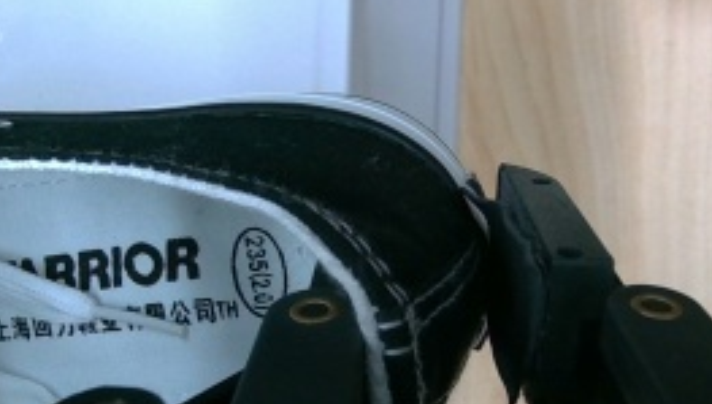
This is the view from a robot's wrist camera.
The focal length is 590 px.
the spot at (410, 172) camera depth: 4.2in.
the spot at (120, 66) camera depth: 7.8in.
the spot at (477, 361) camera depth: 12.8in.
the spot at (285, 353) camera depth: 2.8in.
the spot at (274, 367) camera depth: 2.7in.
